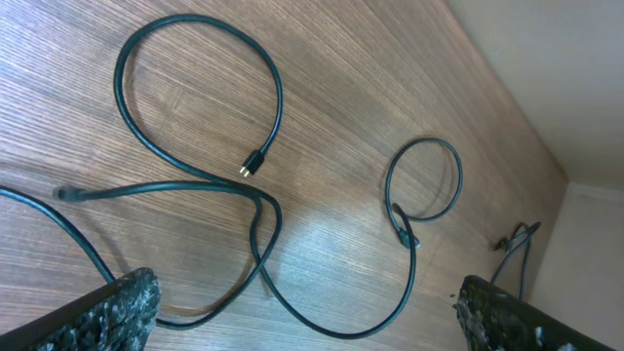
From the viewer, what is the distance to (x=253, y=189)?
0.315m

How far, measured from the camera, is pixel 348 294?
0.416 meters

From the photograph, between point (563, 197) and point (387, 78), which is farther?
point (563, 197)

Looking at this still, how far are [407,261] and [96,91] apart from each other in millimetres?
433

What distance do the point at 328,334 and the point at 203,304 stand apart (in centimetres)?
17.7

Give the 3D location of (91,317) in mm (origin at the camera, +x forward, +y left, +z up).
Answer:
(67, 48, -30)

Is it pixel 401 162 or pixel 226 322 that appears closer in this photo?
pixel 226 322

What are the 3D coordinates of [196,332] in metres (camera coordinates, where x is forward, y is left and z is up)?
(0.306, 0.114, -0.153)

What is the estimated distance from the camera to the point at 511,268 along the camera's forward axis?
0.691 meters

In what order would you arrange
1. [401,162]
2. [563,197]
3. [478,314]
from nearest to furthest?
1. [478,314]
2. [401,162]
3. [563,197]

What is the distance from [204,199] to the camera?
0.290 m

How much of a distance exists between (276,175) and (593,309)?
0.811 metres

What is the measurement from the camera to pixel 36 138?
0.218m

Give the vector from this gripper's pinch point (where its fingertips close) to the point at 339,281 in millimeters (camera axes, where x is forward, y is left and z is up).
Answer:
(307, -35, -100)

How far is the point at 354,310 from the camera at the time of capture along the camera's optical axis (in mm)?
427

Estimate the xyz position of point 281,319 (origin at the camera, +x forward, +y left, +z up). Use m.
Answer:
(0.360, 0.036, -0.163)

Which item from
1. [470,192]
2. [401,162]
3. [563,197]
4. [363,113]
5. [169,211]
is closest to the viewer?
[169,211]

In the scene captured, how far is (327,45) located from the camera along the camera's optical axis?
0.338m

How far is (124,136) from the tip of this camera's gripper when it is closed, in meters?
0.221

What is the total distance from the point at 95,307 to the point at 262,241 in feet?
0.872

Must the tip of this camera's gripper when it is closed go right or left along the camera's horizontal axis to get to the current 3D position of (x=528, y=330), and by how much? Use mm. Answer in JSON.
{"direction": "right", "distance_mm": 47}

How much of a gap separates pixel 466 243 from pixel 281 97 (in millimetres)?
444

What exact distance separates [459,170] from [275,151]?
33.8 cm

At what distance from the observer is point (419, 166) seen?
17.97 inches

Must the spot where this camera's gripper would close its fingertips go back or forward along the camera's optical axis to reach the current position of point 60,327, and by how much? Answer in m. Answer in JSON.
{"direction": "back", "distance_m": 0.035}

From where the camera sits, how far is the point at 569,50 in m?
0.428

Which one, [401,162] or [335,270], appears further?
[401,162]
